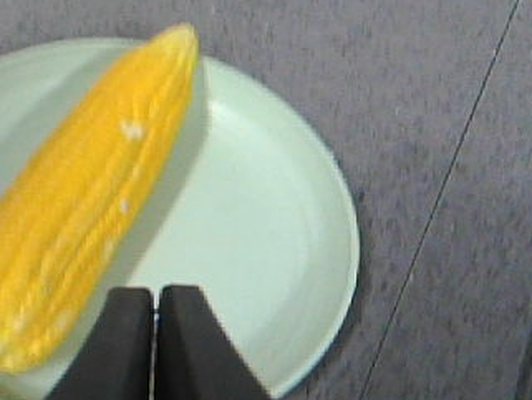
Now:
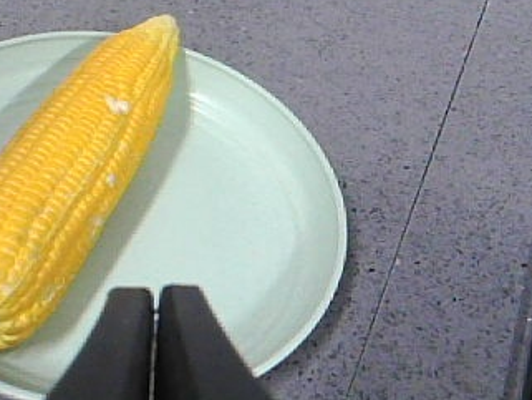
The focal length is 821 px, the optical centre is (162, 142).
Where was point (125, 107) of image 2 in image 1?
[139, 131]
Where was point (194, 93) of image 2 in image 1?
[213, 102]
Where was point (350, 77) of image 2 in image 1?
[373, 78]
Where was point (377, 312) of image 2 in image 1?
[387, 331]
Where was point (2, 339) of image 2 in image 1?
[15, 363]
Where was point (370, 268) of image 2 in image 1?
[383, 284]
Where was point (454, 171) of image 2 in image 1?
[475, 181]
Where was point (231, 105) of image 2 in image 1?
[248, 114]
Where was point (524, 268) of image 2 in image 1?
out of view
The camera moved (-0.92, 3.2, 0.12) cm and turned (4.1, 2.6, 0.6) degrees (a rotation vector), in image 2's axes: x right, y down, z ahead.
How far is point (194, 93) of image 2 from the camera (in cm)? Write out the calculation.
Same point in image 1: (213, 102)
Lens distortion: small
Corrected for the turn = (213, 102) rotated by (-4.1, -2.6, -0.6) degrees = (176, 160)
Shift in y = 160 - 93 = 67 px
Pixels from centre = 160 - 142 = 18 px
Depth = (focal length · move down - pixels from centre · move ahead) / shift = (821 · 3.2 - 18 · 0.12) / 67 = (2627.2 - 2.16) / 67 = 2625.04 / 67 = 39.2 cm
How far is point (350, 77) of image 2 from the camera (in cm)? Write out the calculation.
Same point in image 1: (373, 78)
Lens distortion: small
Corrected for the turn = (373, 78) rotated by (-4.1, -2.6, -0.6) degrees = (333, 135)
Shift in y = 135 - 77 = 58 px
Pixels from centre = 135 - 142 = -7 px
Depth = (focal length · move down - pixels from centre · move ahead) / shift = (821 · 3.2 - (-7) · 0.12) / 58 = (2627.2 - (-0.84)) / 58 = 2628.04 / 58 = 45.3 cm
